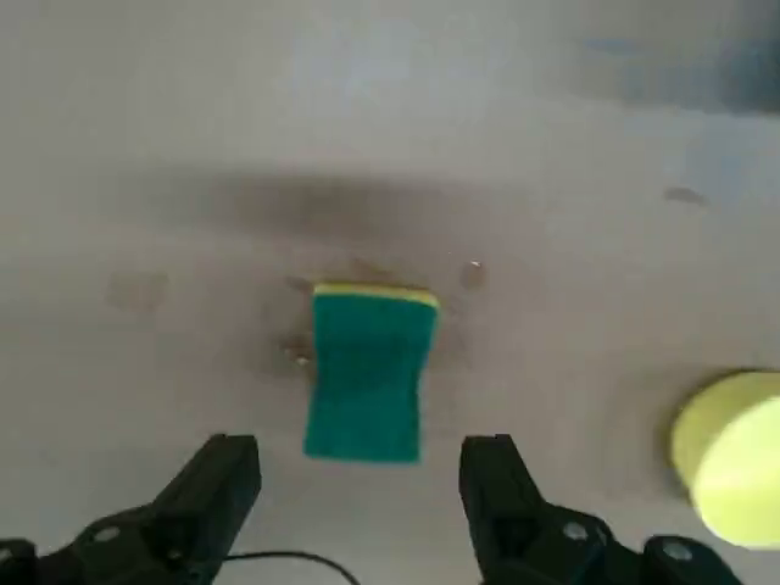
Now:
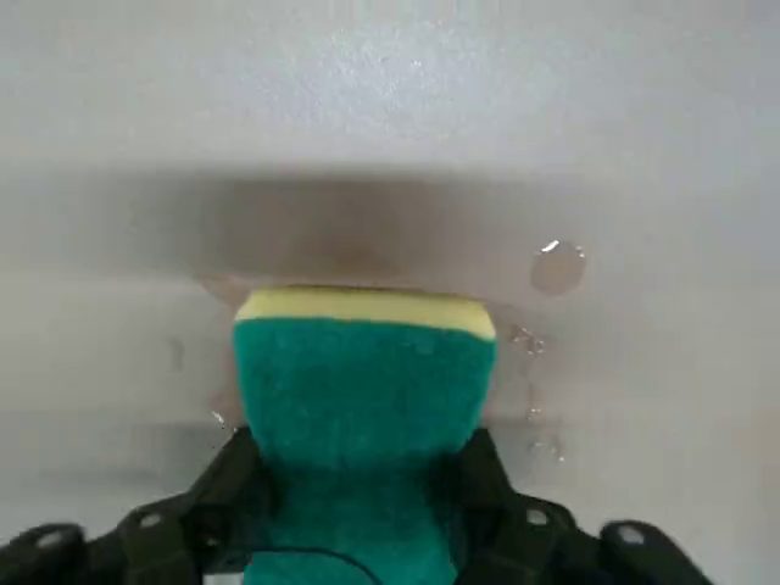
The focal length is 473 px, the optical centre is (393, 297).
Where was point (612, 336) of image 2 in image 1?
[501, 313]
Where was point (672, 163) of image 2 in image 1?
[530, 225]
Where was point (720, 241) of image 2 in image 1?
[557, 265]
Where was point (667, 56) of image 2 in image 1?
[526, 174]
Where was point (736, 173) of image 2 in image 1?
[564, 231]
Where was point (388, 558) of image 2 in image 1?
[377, 418]
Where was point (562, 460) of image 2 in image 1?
[475, 381]
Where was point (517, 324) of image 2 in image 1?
[450, 305]
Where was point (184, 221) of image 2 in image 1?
[279, 245]
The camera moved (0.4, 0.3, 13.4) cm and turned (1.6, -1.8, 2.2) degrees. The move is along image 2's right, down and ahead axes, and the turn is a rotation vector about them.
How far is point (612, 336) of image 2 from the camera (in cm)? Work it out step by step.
Same point in image 1: (501, 313)
Lens distortion: small
With the camera's turn undone = (501, 313) rotated by (-1.6, 1.8, -2.2) degrees = (518, 322)
Parallax in x = 518 - 612 = -94 px
Pixels from centre = 518 - 393 = 125 px
Depth = (focal length * move right - pixels from centre * move ahead) / parallax = (473 * 0.4 - 125 * 13.4) / (-94) = (189.2 - 1675) / (-94) = -1485.8 / (-94) = 15.8 cm
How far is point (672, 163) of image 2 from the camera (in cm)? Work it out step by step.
Same point in image 1: (530, 225)
Lens distortion: small
With the camera's turn undone = (530, 225) rotated by (-1.6, 1.8, -2.2) degrees = (543, 232)
Parallax in x = 543 - 672 = -129 px
Pixels from centre = 543 - 393 = 150 px
Depth = (focal length * move right - pixels from centre * move ahead) / parallax = (473 * 0.4 - 150 * 13.4) / (-129) = (189.2 - 2010) / (-129) = -1820.8 / (-129) = 14.1 cm
